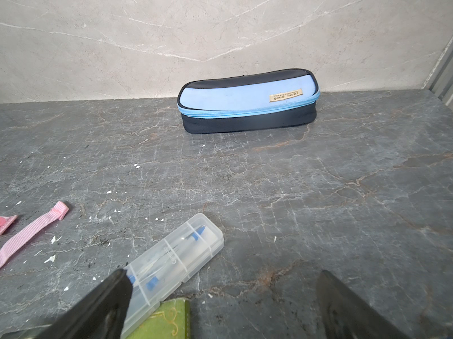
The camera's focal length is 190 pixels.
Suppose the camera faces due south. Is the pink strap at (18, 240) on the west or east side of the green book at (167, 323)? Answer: east
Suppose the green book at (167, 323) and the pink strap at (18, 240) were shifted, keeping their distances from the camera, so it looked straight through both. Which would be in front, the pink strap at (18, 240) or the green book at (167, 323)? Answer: the green book
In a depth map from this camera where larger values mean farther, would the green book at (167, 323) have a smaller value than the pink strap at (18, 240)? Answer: yes
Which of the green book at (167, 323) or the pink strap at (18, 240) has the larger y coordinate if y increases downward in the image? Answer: the green book
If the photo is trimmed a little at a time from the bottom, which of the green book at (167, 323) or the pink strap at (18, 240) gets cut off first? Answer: the green book
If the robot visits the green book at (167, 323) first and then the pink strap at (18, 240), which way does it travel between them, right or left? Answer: left
